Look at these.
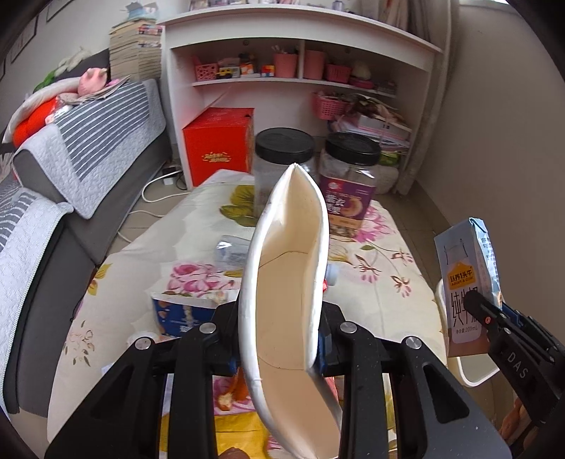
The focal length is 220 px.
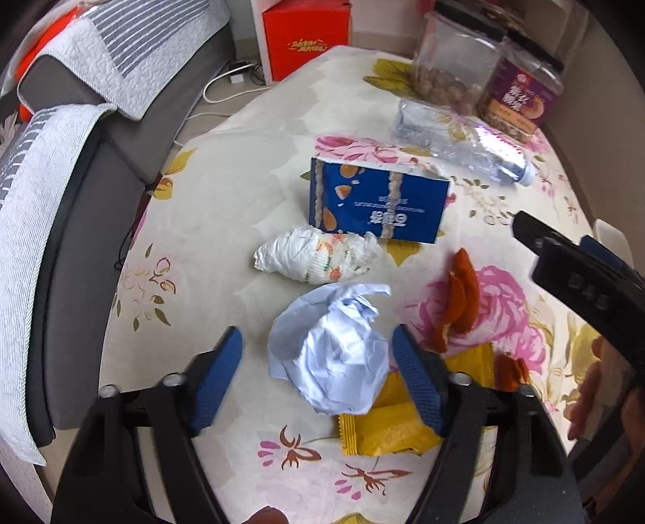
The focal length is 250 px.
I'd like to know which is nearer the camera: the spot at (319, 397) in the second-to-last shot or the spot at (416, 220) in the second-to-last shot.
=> The spot at (319, 397) in the second-to-last shot.
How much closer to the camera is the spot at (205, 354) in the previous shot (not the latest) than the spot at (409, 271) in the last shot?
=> 0.129 metres.
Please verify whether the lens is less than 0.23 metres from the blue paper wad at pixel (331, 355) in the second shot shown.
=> Yes.
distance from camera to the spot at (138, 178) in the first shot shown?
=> About 0.787 metres.
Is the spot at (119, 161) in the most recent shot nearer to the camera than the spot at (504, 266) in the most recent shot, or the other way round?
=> The spot at (504, 266) in the most recent shot.
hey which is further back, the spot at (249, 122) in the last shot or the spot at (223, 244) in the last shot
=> The spot at (249, 122) in the last shot.
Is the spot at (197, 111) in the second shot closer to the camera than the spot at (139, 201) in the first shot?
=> Yes.
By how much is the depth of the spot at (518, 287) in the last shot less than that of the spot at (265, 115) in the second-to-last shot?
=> 0.878 metres.
